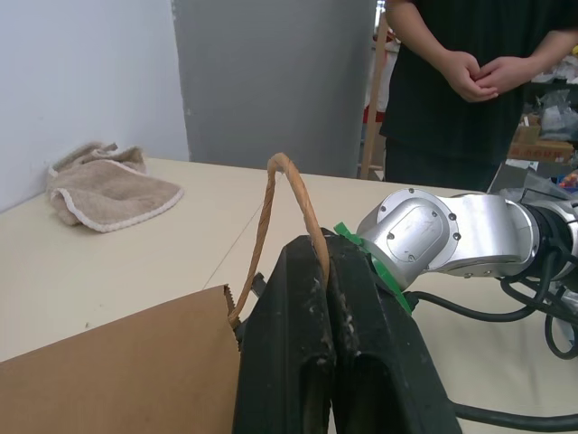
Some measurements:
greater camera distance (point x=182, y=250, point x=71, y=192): Point x=71, y=192.
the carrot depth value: Carrot not found.
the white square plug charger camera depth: White square plug charger not found.
